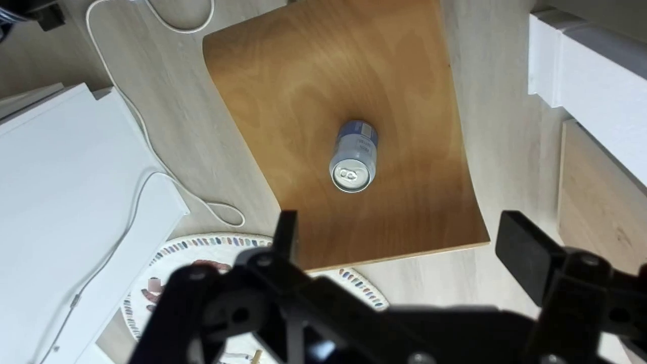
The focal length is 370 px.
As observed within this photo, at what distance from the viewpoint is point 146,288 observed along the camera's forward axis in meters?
1.60

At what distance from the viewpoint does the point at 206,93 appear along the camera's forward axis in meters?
1.15

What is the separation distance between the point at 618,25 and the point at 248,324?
2.813 ft

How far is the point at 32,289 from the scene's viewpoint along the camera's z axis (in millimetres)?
871

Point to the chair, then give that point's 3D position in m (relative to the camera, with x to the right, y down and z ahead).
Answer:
[414, 201], at (0.161, 0.035, 0.676)

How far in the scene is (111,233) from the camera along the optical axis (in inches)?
43.60

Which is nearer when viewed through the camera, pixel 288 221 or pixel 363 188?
pixel 288 221

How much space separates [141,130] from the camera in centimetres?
124.6

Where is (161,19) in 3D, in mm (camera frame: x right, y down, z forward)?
(-465, -460, 1048)

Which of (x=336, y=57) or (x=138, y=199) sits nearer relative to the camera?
(x=336, y=57)

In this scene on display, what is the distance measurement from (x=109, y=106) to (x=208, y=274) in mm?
1262

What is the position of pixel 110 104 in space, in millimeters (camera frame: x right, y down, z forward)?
(-677, -244, 1164)

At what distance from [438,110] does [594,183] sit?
2.363 ft

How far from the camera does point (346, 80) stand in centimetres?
58.2

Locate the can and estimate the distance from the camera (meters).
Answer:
[355, 152], 0.538 meters

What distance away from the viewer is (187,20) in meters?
1.07

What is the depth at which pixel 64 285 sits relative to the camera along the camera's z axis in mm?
945

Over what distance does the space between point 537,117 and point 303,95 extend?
0.99m

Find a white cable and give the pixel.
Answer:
(144, 127)
